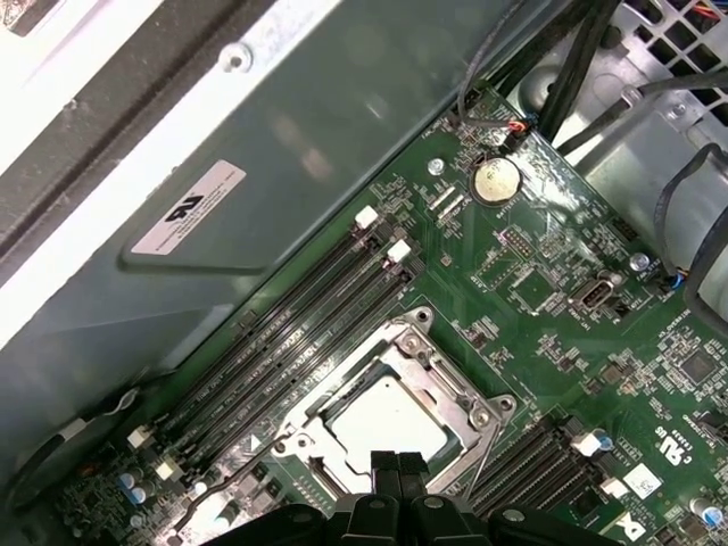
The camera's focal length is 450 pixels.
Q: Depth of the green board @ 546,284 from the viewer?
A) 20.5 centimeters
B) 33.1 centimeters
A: A) 20.5 centimeters
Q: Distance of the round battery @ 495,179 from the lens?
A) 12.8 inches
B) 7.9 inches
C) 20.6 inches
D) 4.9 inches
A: B) 7.9 inches
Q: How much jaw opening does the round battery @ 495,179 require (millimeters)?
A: 21 millimeters
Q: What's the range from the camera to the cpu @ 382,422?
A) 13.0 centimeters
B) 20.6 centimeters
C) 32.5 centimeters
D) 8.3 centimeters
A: B) 20.6 centimeters
